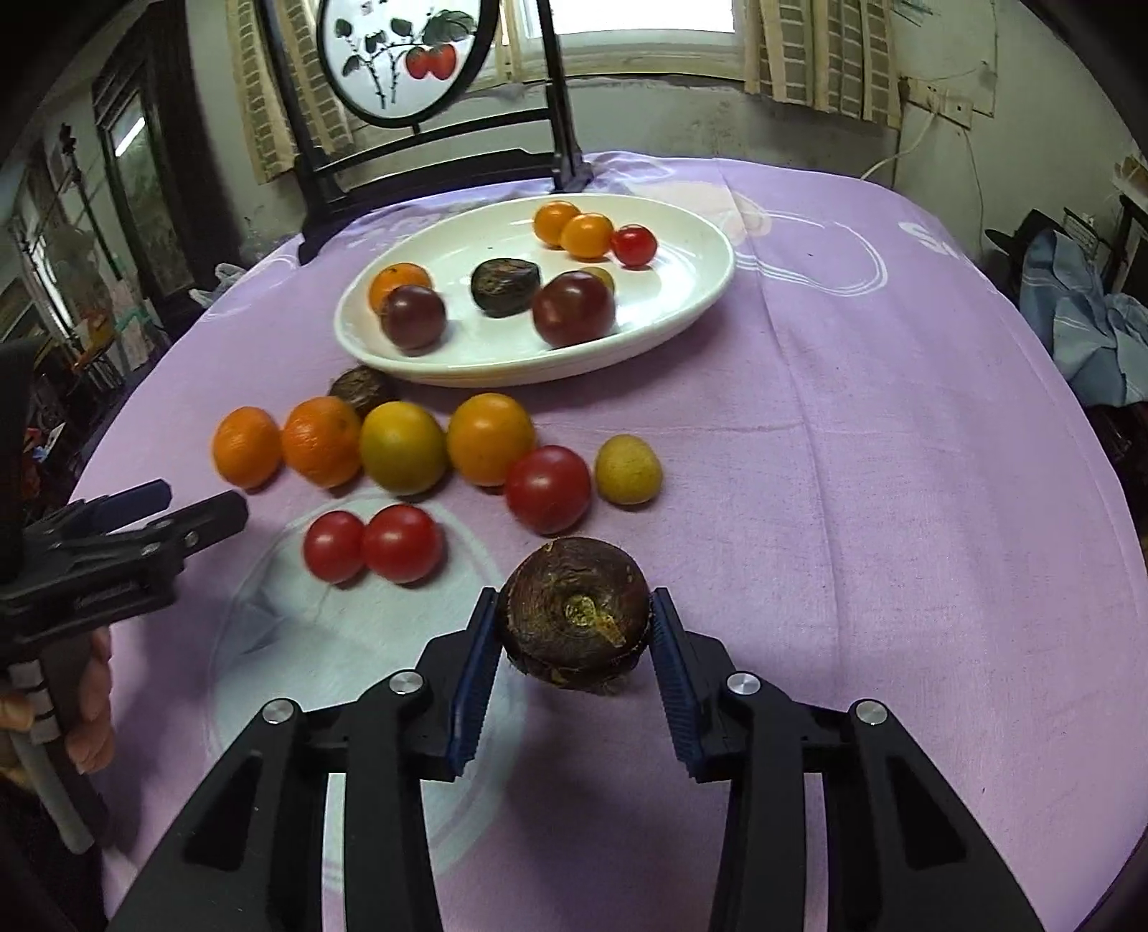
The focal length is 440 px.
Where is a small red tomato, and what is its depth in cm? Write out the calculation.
Pixel: (547, 483)
Endpoints: (512, 513), (587, 466)
Size in pixels = √((587 - 512)² + (513 - 466)²) = 89 px
True size ≈ 3.1 cm
Distance = focal length × true size / size in pixels = 440 × 3.1 / 89 = 15.3 cm
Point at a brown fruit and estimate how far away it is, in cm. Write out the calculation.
Pixel: (575, 603)
Endpoints: (567, 688), (583, 537)
Size in pixels = √((583 - 567)² + (688 - 537)²) = 152 px
True size ≈ 4.0 cm
Distance = focal length × true size / size in pixels = 440 × 4.0 / 152 = 11.6 cm
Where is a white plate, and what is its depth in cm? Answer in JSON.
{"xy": [480, 350], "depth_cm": 23.1}
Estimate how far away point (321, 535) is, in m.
0.150
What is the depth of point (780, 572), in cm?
14.5
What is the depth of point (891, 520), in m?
0.147
